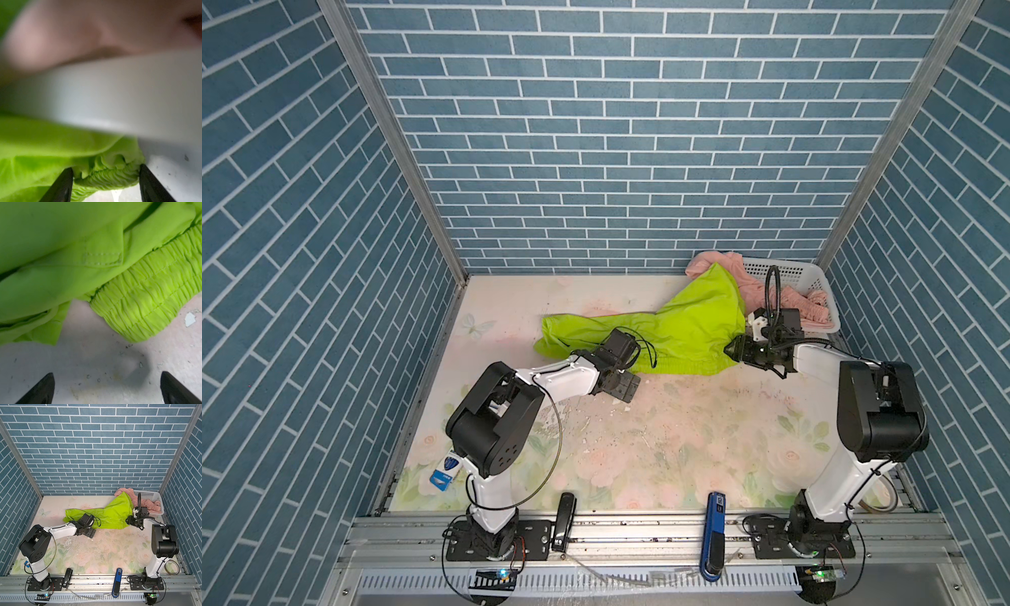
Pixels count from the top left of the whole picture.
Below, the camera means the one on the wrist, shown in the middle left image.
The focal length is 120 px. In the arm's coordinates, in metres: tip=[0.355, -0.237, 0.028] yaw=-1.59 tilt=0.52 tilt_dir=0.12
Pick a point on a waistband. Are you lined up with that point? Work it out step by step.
Waistband: pixel (169, 283)
Spot straight below the gripper: (107, 366)
Offset right in the image ≈ 0.051 m
Offset up in the image ≈ 0.069 m
Image right, in the arm's axes = (cos(yaw), sin(yaw)) = (cos(-1.59), sin(-1.59)) = (-0.019, -1.000)
Image up, in the arm's axes = (-sin(yaw), cos(yaw)) = (1.000, -0.019)
Move = offset right × image right + offset up × image up = 0.051 × (-0.019, -1.000) + 0.069 × (1.000, -0.019) = (0.068, -0.052) m
Goal = tip + move = (0.355, -0.237) + (0.068, -0.052) = (0.423, -0.289) m
Length of the move = √(0.068² + (-0.052)²) = 0.086 m
Lined up (within 0.02 m)? 0.086 ≥ 0.02, so no
